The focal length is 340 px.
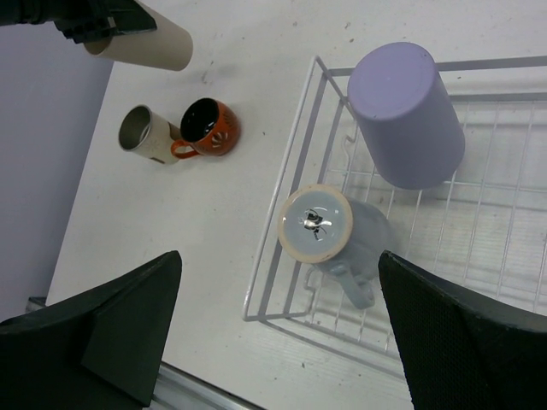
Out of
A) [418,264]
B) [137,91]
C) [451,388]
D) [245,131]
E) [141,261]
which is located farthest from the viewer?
[137,91]

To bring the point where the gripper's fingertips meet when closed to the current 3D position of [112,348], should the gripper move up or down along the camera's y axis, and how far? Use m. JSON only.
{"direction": "down", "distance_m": 0.019}

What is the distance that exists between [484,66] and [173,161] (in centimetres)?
46.0

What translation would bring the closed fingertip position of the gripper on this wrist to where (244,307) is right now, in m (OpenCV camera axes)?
(-0.029, 0.064, 0.137)

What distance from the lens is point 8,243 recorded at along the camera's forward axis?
65.0 cm

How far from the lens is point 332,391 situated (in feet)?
1.218

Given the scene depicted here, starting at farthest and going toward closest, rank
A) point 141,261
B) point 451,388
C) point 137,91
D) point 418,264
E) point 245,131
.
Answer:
point 137,91 → point 141,261 → point 245,131 → point 418,264 → point 451,388

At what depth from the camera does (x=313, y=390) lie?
0.381 metres

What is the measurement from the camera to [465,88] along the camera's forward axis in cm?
37.4

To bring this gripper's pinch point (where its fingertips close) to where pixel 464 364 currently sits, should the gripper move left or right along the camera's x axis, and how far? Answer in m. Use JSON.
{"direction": "right", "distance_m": 0.046}

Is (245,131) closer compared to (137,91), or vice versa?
(245,131)

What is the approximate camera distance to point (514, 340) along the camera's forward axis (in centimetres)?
6.3

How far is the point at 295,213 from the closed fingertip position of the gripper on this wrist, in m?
0.138

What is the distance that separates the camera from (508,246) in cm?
32.2

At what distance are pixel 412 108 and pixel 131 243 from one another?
0.520 meters

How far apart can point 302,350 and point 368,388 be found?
0.083 m

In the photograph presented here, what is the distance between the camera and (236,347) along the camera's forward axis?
0.441m

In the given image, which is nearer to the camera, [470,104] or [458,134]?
[458,134]

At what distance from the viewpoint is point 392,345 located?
0.351 meters

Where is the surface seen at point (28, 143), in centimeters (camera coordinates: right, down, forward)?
(-50.3, -13.3, 66.4)

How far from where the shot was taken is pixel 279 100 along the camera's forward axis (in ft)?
1.632

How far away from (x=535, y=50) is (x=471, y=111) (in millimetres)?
85

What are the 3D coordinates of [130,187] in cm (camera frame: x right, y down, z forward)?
(-27.8, -4.2, 62.1)

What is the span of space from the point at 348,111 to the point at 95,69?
2.082 feet

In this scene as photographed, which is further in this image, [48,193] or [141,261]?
[48,193]

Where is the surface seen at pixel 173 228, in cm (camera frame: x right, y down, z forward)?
(-17.2, 3.0, 54.4)
